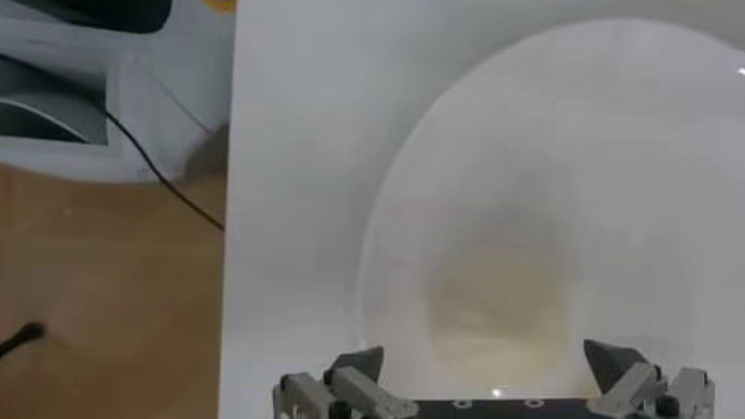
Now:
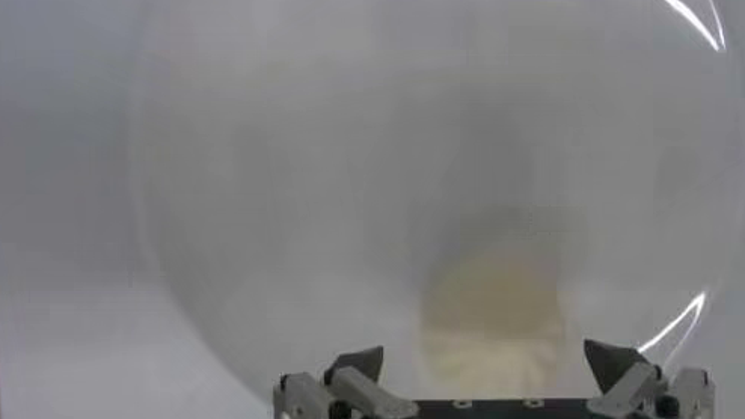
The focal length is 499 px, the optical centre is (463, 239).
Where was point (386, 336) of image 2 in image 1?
out of view
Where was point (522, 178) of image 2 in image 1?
[662, 310]
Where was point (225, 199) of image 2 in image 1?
[417, 317]
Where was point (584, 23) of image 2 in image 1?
[726, 179]
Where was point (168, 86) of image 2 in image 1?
[387, 224]
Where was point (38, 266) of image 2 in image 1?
[261, 360]
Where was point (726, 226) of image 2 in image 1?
out of view
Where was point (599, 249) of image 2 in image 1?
[724, 376]
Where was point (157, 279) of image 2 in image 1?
hidden
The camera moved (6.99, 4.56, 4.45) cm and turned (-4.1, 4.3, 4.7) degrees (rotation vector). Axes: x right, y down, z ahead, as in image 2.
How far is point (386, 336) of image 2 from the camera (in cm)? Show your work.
Same point in image 1: out of view, so can't triangulate
Estimated depth ≈ 26.5 cm
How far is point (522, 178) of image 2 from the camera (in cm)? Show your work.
Same point in image 1: (662, 310)
Lens distortion: small
Without the rotation = (662, 310) rotated by (4.1, -4.3, -4.7) degrees = (622, 258)
Parallax in x = 622 − 522 = 100 px
Pixels from centre = 622 − 463 = 159 px
Depth = (focal length × move right − pixels from centre × move ahead) ÷ parallax = (499 × 6.99 − 159 × 4.45) ÷ 100 = (3488.01 − 707.55) ÷ 100 = 2780.46 ÷ 100 = 27.8 cm
